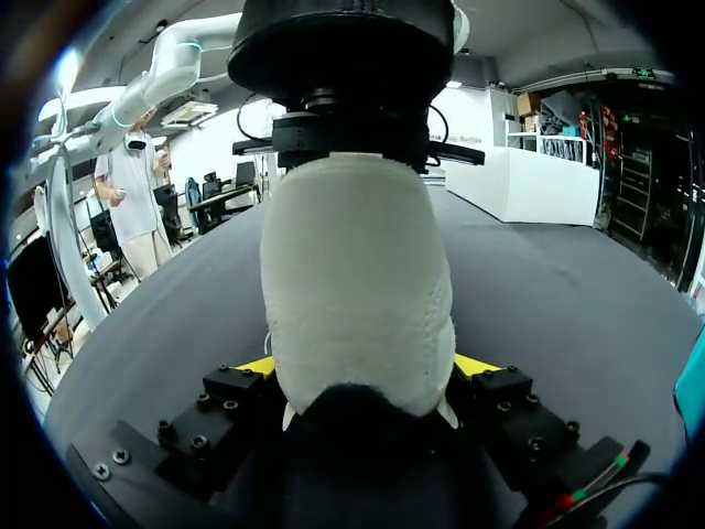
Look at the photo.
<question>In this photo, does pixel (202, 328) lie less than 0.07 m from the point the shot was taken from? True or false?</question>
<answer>False</answer>
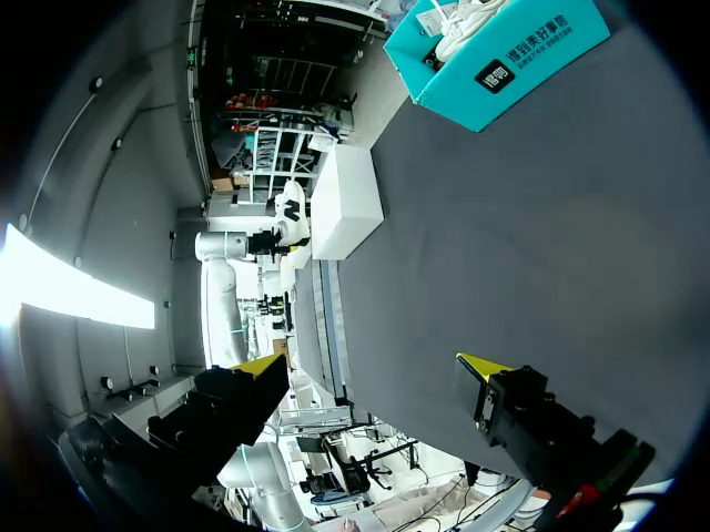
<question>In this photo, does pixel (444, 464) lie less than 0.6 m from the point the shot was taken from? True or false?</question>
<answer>False</answer>
